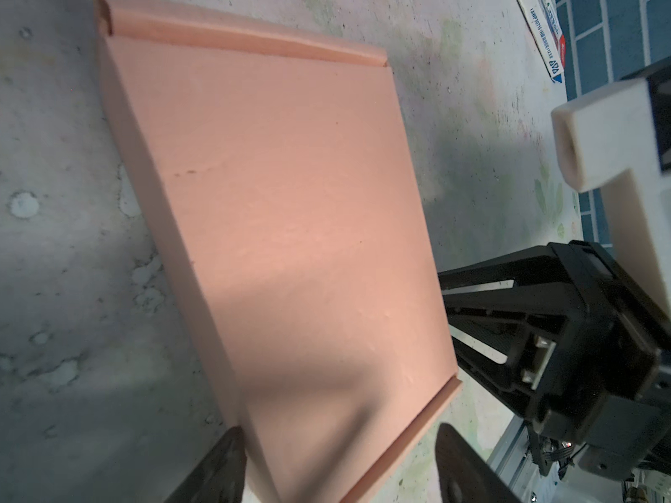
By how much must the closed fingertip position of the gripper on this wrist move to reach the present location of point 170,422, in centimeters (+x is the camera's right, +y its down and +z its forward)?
(-6.0, 0.0, 1.0)

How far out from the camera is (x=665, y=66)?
95 millimetres

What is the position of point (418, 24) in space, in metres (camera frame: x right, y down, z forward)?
(0.062, -0.158, 0.225)

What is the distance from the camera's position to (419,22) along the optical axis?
22.7 centimetres

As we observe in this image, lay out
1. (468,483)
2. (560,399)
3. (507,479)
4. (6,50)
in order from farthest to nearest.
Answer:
1. (507,479)
2. (560,399)
3. (6,50)
4. (468,483)

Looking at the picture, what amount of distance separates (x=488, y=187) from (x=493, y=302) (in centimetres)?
18.1

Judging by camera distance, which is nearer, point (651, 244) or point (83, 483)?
point (83, 483)

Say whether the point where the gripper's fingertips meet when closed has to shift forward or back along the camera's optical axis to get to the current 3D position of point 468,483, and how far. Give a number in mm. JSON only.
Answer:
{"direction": "back", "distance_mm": 25}

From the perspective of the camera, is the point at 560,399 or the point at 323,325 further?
the point at 560,399

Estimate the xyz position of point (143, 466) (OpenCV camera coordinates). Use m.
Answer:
(-0.066, 0.069, 0.093)

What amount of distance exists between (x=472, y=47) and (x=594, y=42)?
416 mm

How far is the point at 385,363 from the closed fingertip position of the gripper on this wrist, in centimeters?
3.3

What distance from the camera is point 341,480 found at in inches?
3.63

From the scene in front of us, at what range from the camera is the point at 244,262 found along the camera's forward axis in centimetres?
8.3

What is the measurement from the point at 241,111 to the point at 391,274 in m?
0.078

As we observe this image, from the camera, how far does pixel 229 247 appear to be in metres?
0.081

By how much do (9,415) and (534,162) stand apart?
0.475 meters

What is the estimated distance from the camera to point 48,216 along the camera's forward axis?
8.8cm

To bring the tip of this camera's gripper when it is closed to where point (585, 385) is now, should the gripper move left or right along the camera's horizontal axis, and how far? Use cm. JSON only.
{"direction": "right", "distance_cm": 10.7}

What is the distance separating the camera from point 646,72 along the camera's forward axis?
9.9cm

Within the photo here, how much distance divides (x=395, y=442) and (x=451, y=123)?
0.231 meters

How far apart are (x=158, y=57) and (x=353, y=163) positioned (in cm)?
6.6

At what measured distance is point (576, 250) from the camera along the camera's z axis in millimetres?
152

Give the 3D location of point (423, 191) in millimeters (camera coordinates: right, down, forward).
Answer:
(65, -40, 211)

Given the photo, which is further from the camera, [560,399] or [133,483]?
[560,399]

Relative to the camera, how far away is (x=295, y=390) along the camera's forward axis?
0.086 metres

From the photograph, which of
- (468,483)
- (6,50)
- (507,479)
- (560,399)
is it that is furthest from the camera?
(507,479)
